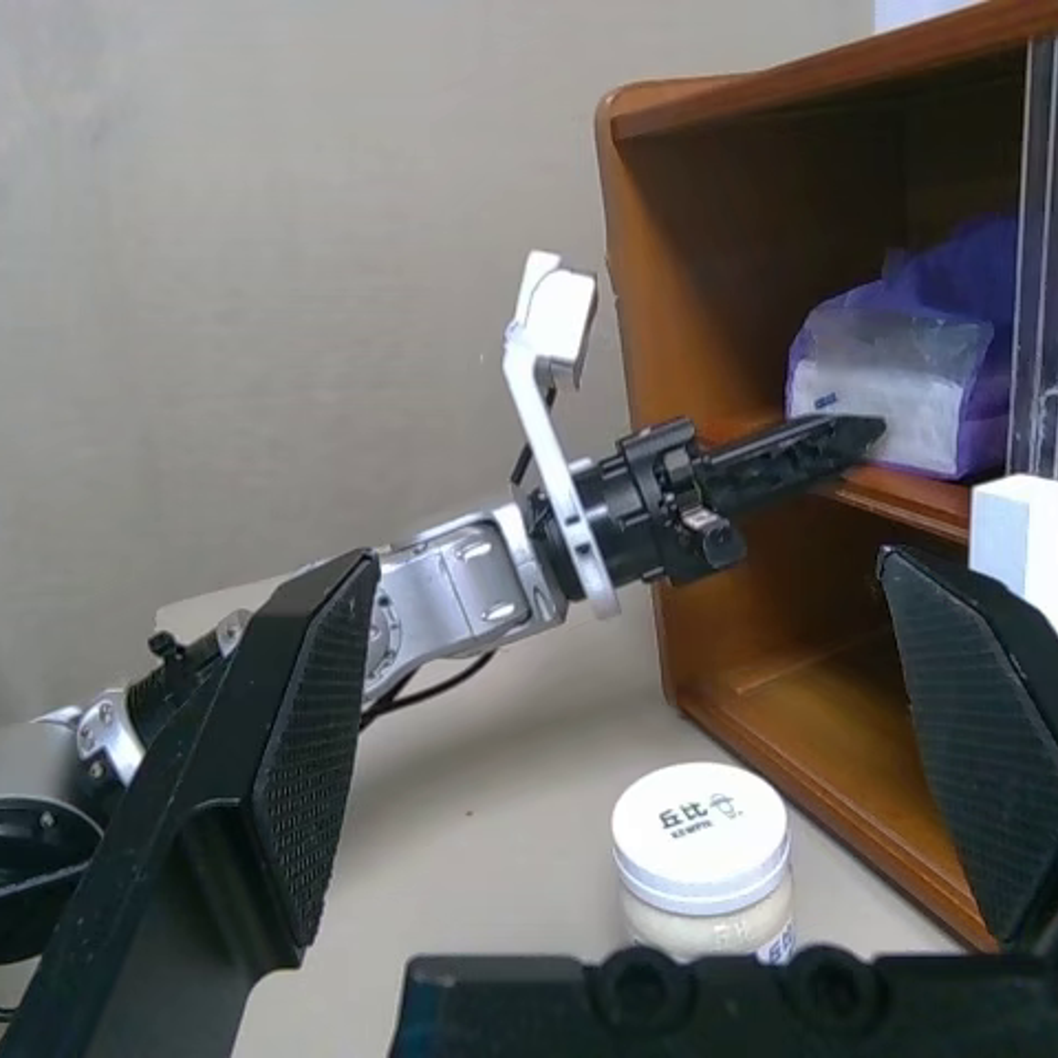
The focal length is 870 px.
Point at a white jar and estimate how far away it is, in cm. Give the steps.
Location: (699, 832)
Edge pixels: (619, 868), (789, 860)
Apparent size = √((789 - 619)² + (868 - 860)²) = 170 px
Physical size ≈ 4.7 cm
Depth = focal length · physical size / apparent size = 870 · 4.7 / 170 = 24.1 cm
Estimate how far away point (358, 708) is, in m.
0.098
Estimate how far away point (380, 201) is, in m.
0.843
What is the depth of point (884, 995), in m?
0.061
